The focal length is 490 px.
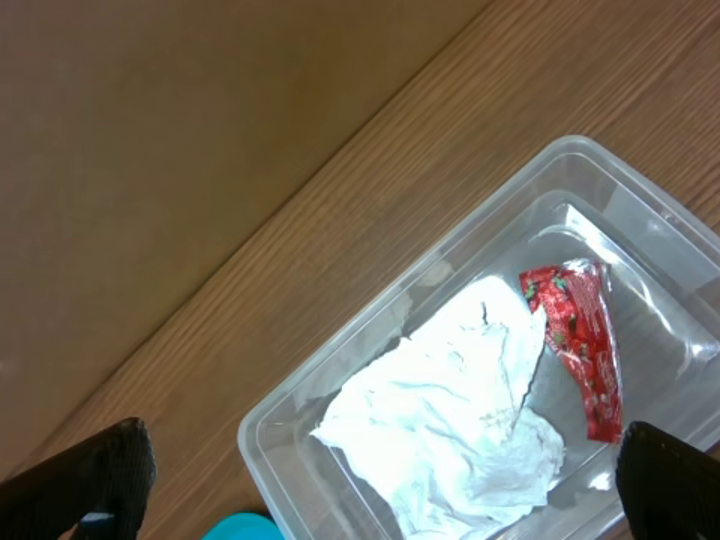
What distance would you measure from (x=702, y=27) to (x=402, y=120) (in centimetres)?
26.5

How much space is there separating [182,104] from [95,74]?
61 mm

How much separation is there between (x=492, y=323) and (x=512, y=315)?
1.6cm

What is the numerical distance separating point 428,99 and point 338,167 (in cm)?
10.9

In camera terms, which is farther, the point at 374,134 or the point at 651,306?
the point at 374,134

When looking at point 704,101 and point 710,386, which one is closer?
point 710,386

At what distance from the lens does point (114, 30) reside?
0.282 metres

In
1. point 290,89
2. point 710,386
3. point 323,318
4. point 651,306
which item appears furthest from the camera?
point 323,318

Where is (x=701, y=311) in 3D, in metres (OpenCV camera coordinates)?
(0.239, 0.029, 0.326)

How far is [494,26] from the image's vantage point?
45.7 centimetres

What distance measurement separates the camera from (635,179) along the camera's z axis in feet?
0.947

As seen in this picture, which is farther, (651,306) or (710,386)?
(651,306)

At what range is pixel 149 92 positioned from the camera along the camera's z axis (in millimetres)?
321

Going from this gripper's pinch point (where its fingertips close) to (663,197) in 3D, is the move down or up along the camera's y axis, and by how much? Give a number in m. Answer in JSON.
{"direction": "up", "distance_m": 0.078}

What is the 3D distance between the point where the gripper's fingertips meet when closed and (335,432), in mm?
332

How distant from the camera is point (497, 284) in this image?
40.0 centimetres

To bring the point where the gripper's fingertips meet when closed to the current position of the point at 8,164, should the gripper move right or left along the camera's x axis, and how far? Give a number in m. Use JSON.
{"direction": "left", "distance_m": 0.216}

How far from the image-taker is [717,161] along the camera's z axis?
36.4 cm

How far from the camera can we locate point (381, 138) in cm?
47.6

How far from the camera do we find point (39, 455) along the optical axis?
54.9cm

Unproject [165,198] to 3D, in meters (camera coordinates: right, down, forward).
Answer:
(-0.155, -0.057, 0.397)

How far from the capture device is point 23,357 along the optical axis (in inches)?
17.05

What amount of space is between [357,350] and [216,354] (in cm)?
16.1

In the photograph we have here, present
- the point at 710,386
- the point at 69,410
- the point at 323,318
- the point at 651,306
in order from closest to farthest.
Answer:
the point at 710,386 → the point at 651,306 → the point at 323,318 → the point at 69,410

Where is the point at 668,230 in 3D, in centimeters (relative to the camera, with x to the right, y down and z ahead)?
(19.1, -2.5, 29.0)

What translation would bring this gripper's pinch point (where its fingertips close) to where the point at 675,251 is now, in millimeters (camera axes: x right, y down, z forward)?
(197, -46, 204)

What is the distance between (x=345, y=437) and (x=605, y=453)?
201 millimetres
